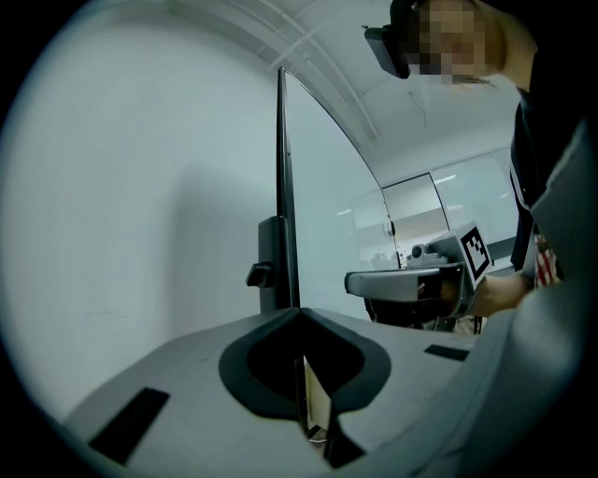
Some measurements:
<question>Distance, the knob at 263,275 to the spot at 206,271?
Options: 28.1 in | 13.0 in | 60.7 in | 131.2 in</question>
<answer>13.0 in</answer>
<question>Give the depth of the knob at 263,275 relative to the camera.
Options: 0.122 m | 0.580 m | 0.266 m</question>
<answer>0.122 m</answer>
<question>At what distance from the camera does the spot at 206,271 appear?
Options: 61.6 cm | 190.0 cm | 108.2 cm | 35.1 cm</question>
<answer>35.1 cm</answer>
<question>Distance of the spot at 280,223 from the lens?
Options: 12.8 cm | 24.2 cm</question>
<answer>12.8 cm</answer>
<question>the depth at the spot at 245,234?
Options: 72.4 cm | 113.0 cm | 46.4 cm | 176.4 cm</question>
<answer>46.4 cm</answer>
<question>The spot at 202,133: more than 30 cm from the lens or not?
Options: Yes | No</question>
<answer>Yes</answer>
